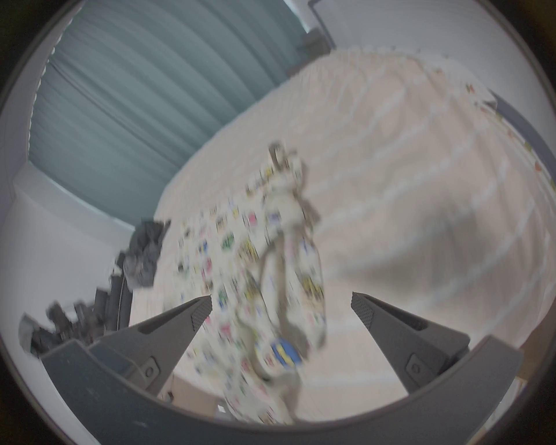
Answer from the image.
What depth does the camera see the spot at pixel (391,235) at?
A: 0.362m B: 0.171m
B
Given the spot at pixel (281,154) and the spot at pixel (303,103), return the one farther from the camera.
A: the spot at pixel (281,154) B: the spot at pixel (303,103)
B
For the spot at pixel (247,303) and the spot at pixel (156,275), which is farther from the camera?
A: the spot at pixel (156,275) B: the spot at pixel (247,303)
A
